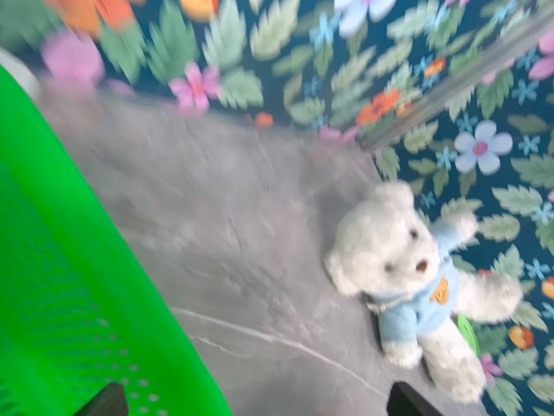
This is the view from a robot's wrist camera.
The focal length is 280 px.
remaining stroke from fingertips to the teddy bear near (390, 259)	224 millimetres.
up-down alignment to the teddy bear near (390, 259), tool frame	87 millimetres down.
